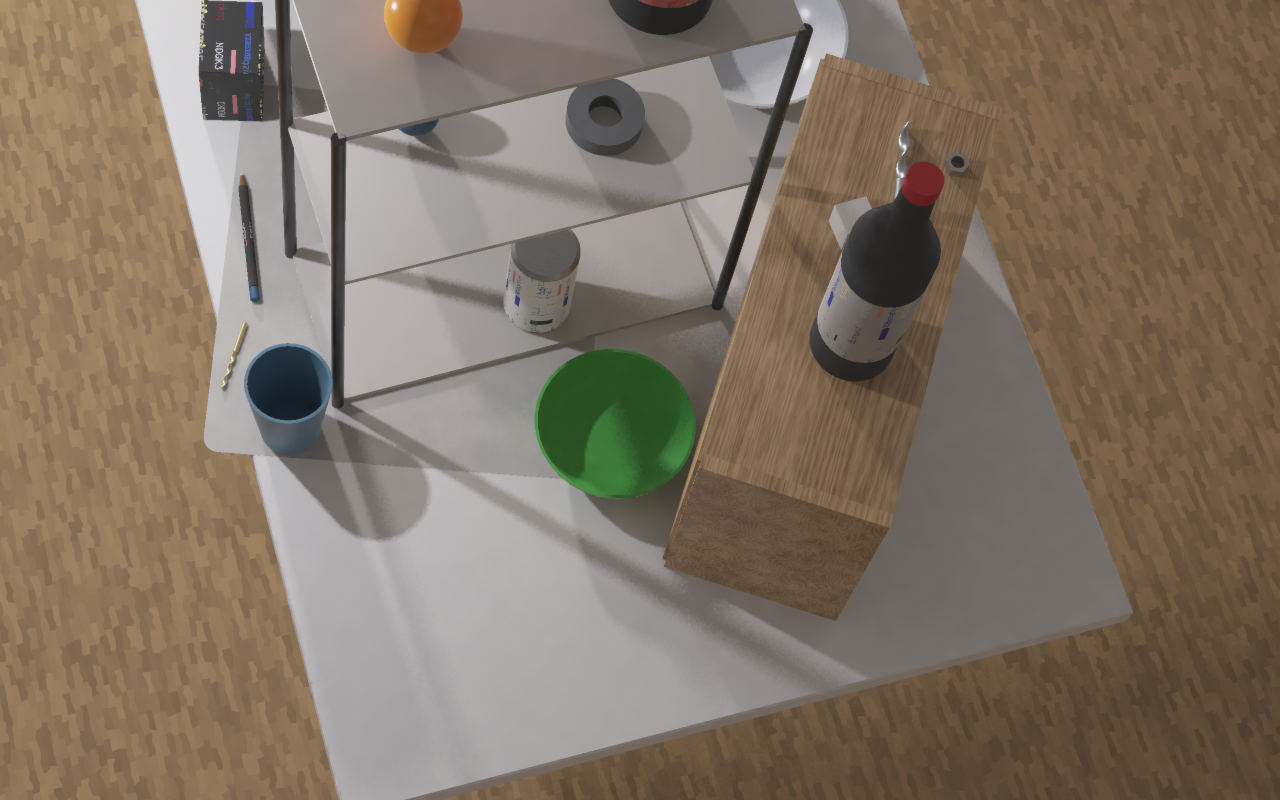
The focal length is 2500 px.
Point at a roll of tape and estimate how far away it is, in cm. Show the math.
Pixel: (602, 135)
Endpoints: (566, 127), (644, 109)
Size in the image = √((644 - 566)² + (127 - 109)²) = 80 px
True size ≈ 7.3 cm
Distance from the camera = focal length · true size / size in the image = 2500 · 7.3 / 80 = 228.1 cm
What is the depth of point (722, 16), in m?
2.013
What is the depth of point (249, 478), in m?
3.154
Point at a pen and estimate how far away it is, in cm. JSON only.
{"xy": [248, 240], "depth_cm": 244.4}
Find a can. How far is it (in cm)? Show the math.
Pixel: (541, 281)
Endpoints: (507, 274), (574, 284)
Size in the image = √((574 - 507)² + (284 - 274)²) = 68 px
True size ≈ 6.3 cm
Distance from the camera = focal length · true size / size in the image = 2500 · 6.3 / 68 = 231.6 cm
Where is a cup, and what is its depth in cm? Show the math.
Pixel: (288, 396)
Endpoints: (269, 447), (299, 345)
Size in the image = √((299 - 269)² + (447 - 345)²) = 106 px
True size ≈ 10.2 cm
Distance from the camera = focal length · true size / size in the image = 2500 · 10.2 / 106 = 240.6 cm
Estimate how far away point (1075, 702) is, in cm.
315.8
